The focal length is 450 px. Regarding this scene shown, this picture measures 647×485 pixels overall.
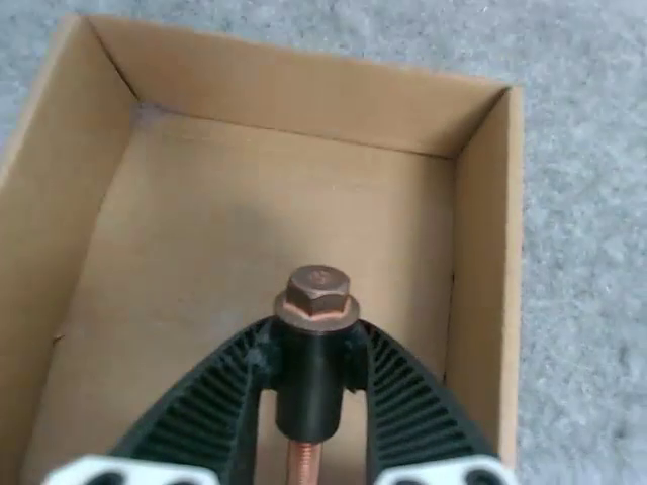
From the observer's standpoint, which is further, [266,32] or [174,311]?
[266,32]

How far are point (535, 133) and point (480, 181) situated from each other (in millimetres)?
63

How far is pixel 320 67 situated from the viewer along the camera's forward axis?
0.520 feet

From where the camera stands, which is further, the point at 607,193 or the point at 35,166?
the point at 607,193

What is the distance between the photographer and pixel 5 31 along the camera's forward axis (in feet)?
0.690

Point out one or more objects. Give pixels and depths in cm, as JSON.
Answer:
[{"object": "open cardboard box", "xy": [153, 254], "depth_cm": 18.0}]

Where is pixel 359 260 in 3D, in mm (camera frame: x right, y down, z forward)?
(10, 7, 185)

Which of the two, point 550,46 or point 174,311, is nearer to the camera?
point 174,311

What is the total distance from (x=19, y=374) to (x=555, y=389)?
188 millimetres

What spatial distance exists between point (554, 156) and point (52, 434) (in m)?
0.228

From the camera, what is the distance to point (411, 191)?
0.639 ft

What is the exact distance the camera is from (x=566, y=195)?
199 millimetres

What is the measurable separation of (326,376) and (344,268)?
7.3 centimetres

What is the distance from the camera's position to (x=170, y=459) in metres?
0.078

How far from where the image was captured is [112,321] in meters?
0.172

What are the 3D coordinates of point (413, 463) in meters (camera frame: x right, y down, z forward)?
(0.014, 0.038, 0.079)

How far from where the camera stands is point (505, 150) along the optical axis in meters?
0.149

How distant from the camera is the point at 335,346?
112 mm
